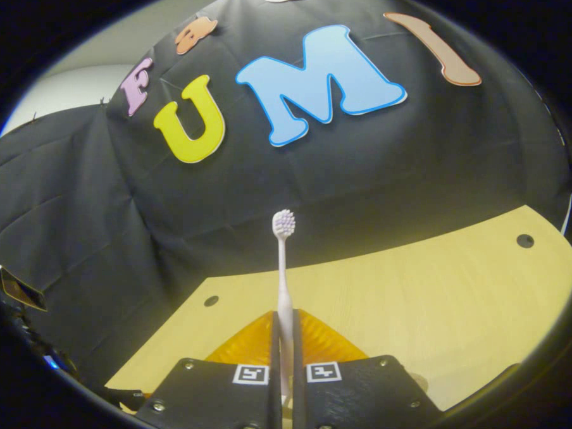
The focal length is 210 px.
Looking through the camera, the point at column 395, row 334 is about 8.8 inches away.
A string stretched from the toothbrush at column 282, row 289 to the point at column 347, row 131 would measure 15.7 inches.
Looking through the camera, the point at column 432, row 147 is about 13.0 inches away.
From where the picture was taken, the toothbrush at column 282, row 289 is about 5.3 inches away.
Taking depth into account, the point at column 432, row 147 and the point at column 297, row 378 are 18.8 inches apart.
